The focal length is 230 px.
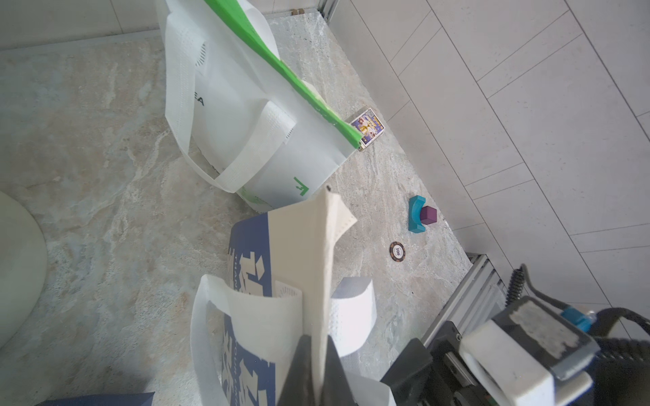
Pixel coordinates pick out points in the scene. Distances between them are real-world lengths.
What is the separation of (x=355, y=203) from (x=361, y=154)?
11.1cm

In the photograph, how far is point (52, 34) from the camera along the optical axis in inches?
12.83

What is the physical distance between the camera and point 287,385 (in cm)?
6.5

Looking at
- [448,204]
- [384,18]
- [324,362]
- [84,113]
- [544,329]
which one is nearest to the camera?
[324,362]

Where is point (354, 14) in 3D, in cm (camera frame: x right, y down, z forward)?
(9.4, -44.6, 54.3)

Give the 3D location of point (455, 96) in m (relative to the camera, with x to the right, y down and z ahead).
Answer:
(0.288, -0.225, 0.467)

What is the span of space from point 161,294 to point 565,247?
0.718 m

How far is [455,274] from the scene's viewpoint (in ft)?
1.745

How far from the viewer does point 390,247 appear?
1.558 feet

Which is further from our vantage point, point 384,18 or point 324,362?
point 384,18

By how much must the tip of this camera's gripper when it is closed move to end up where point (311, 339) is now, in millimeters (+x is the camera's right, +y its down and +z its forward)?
(-1, -9, -16)

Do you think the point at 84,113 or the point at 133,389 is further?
the point at 84,113

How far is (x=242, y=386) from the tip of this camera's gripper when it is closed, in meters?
0.105

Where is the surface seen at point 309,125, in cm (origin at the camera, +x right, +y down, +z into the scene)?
(-0.5, -5.9, 16.4)

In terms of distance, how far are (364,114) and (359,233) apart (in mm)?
270

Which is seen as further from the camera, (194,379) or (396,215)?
(396,215)

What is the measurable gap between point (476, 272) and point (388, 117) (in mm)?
423

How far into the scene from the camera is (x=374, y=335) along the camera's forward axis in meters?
0.412

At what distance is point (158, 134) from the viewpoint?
35.0 cm

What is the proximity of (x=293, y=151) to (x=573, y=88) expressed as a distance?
46.3 cm

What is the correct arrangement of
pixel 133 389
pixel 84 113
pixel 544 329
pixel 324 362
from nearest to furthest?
pixel 324 362, pixel 544 329, pixel 133 389, pixel 84 113

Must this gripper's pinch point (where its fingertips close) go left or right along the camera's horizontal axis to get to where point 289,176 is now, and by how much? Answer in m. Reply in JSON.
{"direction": "left", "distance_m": 0.026}

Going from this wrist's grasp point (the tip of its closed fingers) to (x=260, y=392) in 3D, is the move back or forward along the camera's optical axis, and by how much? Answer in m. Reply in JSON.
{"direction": "forward", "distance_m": 0.037}

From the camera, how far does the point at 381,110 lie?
603 mm

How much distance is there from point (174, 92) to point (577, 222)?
0.656 metres

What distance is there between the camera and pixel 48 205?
11.03 inches

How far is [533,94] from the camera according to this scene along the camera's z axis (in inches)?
15.12
